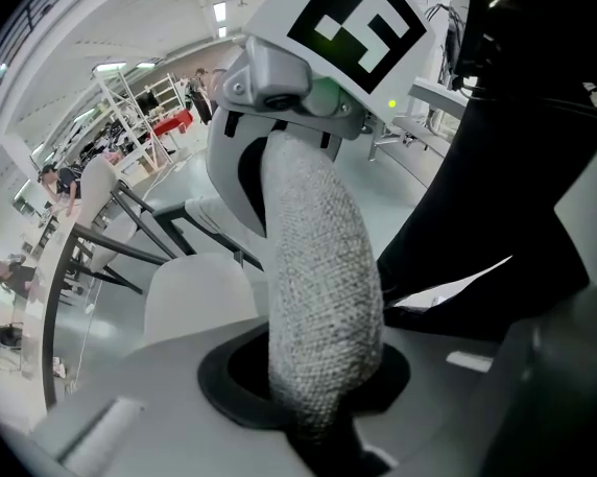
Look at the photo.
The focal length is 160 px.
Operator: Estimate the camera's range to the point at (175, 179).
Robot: From where the picture was taken, the point at (175, 179) is about 157.5 cm away.
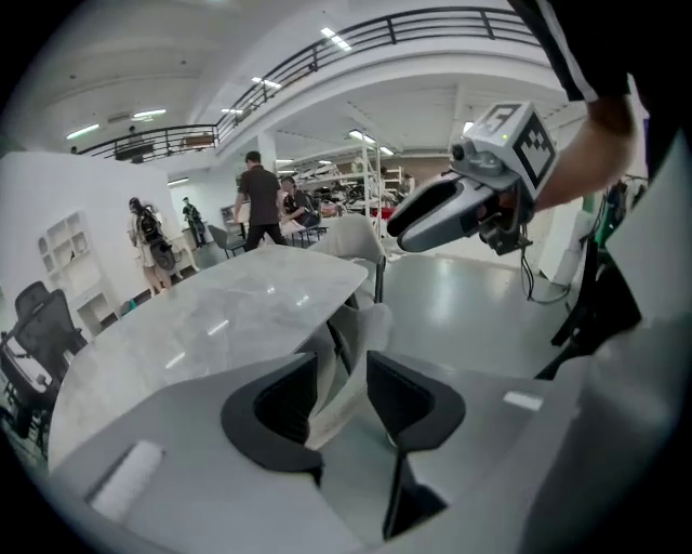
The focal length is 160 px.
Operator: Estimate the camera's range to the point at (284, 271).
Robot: From where the picture was taken, the point at (284, 271) is about 55.0 cm away.
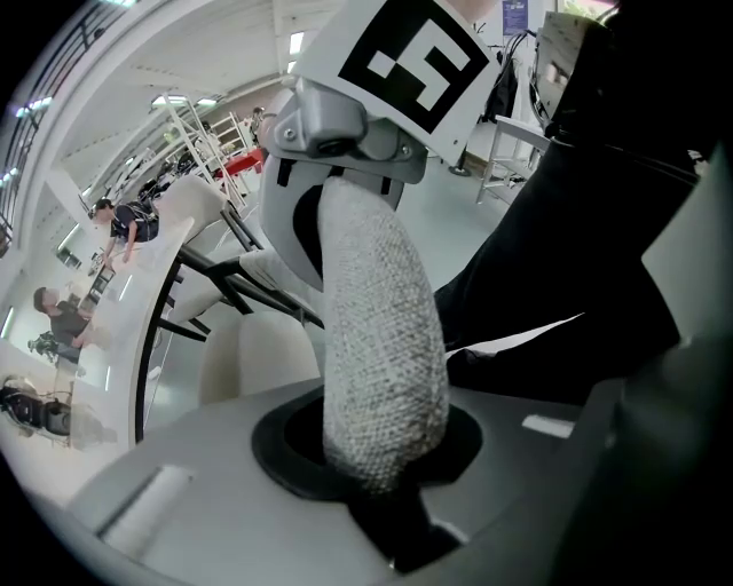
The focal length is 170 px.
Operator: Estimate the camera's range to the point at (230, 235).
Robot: From where the picture was taken, the point at (230, 235) is about 161.0 cm away.
